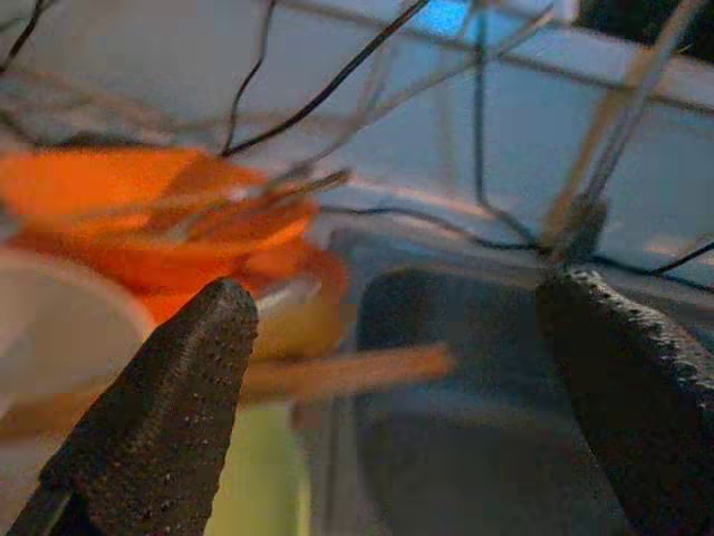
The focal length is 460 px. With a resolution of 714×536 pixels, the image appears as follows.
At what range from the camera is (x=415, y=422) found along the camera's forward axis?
1.536 feet

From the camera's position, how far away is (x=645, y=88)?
40.8cm

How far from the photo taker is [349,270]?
0.40 meters

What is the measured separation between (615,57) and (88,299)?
47.5 cm

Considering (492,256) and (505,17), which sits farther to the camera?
(492,256)

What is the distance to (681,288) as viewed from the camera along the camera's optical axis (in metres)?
0.54

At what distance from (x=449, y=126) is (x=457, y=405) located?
0.982 ft

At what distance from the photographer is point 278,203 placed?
342 millimetres

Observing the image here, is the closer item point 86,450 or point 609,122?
point 86,450

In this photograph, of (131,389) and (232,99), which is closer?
(131,389)

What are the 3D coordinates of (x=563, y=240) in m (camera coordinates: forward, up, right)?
(0.466, 0.027, 0.211)

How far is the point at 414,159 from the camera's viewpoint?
489 mm

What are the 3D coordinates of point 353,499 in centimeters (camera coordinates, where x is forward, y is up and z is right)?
(19.6, -10.1, -0.3)

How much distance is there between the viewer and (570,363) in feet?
0.29

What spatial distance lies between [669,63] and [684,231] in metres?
0.21

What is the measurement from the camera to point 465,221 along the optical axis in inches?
20.17

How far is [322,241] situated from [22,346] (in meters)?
0.29
